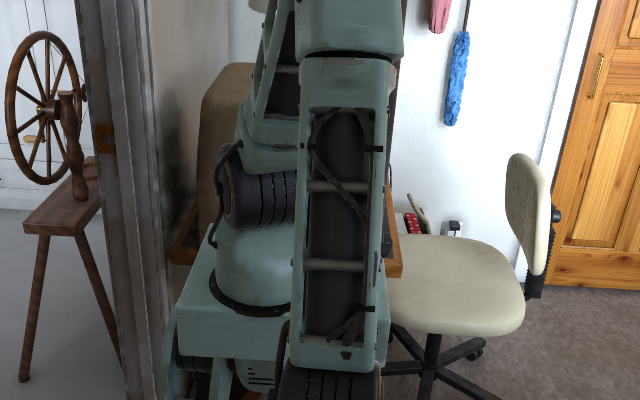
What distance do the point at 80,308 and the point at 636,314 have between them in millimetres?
2122

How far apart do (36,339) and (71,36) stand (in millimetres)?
1198

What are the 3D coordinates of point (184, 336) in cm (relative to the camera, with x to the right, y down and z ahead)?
(-17.3, 17.4, 75.9)

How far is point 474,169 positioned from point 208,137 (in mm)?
1358

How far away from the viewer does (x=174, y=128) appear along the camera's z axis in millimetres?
1438

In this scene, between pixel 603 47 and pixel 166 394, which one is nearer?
pixel 166 394

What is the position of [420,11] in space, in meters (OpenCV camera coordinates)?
(0.343, -0.644, 2.030)

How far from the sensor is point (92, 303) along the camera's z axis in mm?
2212

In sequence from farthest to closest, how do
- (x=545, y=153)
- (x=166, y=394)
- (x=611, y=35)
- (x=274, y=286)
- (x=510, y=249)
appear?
(x=510, y=249), (x=545, y=153), (x=611, y=35), (x=166, y=394), (x=274, y=286)

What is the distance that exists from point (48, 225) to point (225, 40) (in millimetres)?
860

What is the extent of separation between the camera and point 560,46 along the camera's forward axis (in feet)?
6.780

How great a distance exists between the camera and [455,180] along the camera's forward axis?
2.310 metres

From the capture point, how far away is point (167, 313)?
4.707ft

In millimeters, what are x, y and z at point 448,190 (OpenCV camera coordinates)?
(504, -37, 2331)

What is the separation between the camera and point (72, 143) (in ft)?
5.377

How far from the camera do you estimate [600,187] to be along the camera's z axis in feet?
7.390

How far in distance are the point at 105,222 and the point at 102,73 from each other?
33.7 cm

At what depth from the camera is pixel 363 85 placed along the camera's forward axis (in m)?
0.377

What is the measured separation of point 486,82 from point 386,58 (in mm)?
1858

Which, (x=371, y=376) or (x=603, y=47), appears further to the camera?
(x=603, y=47)

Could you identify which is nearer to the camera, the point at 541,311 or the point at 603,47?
the point at 603,47

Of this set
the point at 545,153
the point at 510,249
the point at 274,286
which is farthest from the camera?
the point at 510,249

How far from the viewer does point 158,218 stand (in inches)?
51.44
